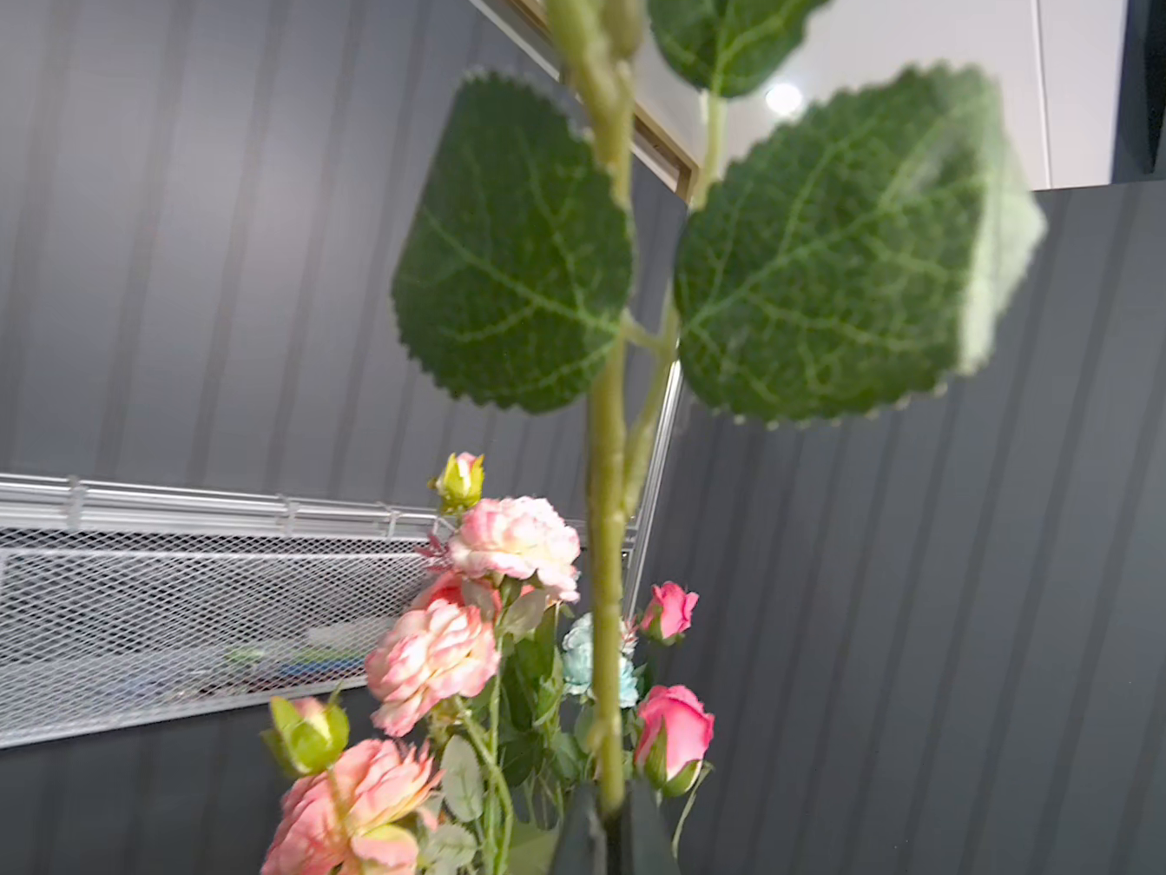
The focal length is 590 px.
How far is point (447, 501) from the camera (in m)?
0.351
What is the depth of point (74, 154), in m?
0.384
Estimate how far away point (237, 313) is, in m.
0.473
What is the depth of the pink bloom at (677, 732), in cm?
38.2
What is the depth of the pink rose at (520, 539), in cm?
30.2
